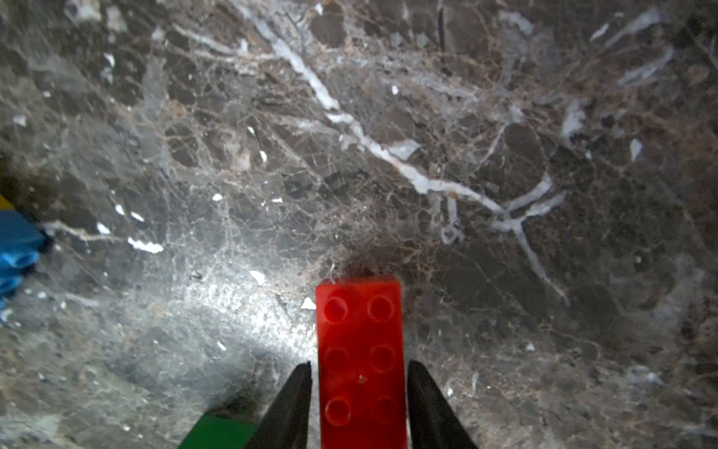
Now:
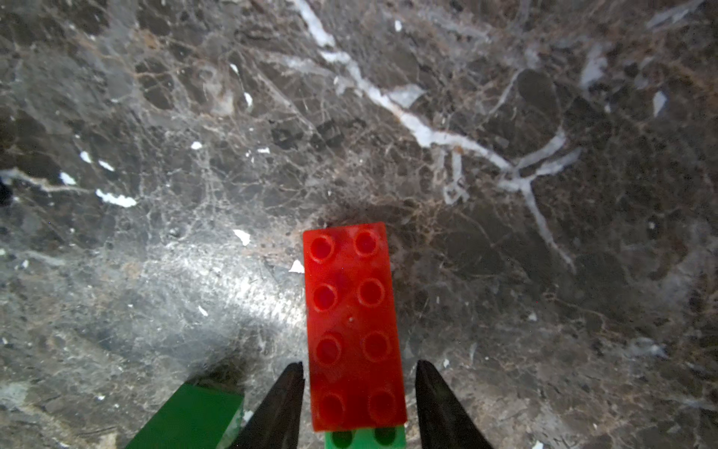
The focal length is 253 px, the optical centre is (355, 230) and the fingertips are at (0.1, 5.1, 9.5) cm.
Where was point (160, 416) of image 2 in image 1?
[183, 446]
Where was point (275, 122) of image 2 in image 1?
[287, 175]
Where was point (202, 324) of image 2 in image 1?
[221, 358]
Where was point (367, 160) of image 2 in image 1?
[370, 206]
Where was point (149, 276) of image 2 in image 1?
[173, 315]
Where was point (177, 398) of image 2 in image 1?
[197, 429]
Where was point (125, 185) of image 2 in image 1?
[153, 233]
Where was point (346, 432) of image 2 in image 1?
out of view
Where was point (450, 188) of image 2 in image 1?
[447, 229]
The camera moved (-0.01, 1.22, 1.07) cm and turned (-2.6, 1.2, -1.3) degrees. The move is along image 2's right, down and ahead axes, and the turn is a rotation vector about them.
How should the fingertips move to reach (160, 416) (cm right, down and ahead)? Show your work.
Same point in image 1: (183, 446)
Lens distortion: small
Without the rotation = (183, 446) rotated by (2.6, -1.2, 1.3) degrees = (177, 426)
Shift in x = 177 − 160 = 17 px
Pixels from centre = 177 − 355 = -178 px
Depth = (focal length × move right − pixels from centre × move ahead) ÷ shift = (253 × (-0.01) − (-178) × 1.07) ÷ 17 = (-2.53 − (-190.46)) ÷ 17 = 187.93 ÷ 17 = 11.1 cm
Right of the camera ≈ -8.6 cm
Down from the camera ≈ 7.7 cm
Offset = (right, down, depth) − fingertips = (-8.6, 7.7, 11.1) − (0.1, 5.1, 9.5) = (-8.7, 2.6, 1.6) cm
Between the fingers? no
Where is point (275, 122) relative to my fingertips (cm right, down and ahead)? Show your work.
Same point in image 1: (287, 175)
Lens distortion: small
Without the rotation = (287, 175) rotated by (2.6, -1.2, 1.3) degrees = (282, 161)
Shift in y = 161 − 122 = 39 px
Pixels from centre = 161 − 230 = -69 px
Depth = (focal length × move down − pixels from centre × move ahead) ÷ shift = (253 × 1.22 − (-69) × 1.07) ÷ 39 = (308.66 − (-73.83)) ÷ 39 = 382.49 ÷ 39 = 9.8 cm
Right of the camera ≈ -3.1 cm
Down from the camera ≈ -3.9 cm
Offset = (right, down, depth) − fingertips = (-3.1, -3.9, 9.8) − (0.1, 5.1, 9.5) = (-3.2, -9.0, 0.3) cm
Between the fingers? no
